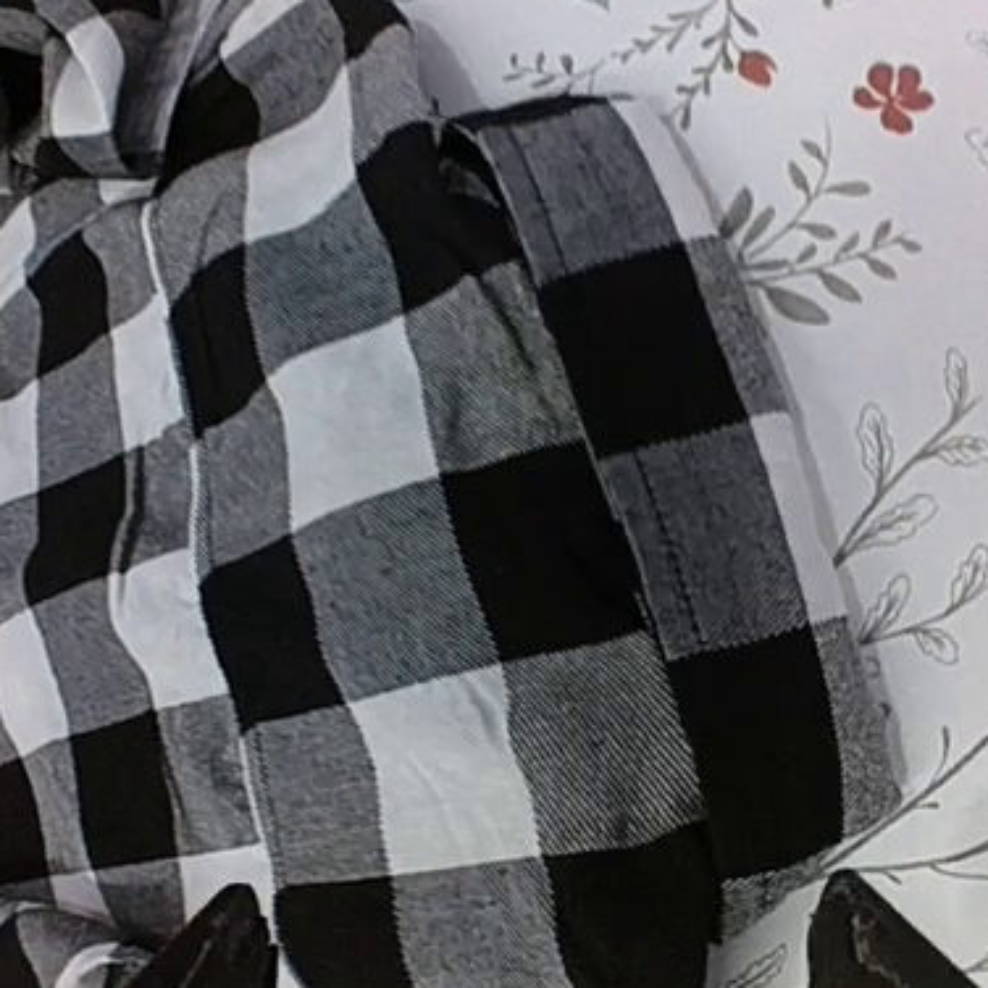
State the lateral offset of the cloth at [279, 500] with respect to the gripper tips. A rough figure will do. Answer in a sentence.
Taken left-right from the claw, the cloth at [279, 500] is located 2 inches left.
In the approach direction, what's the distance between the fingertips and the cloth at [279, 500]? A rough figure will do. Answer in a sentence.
Depth-wise, along the approach, the cloth at [279, 500] lies in front of the fingers by 5 inches.
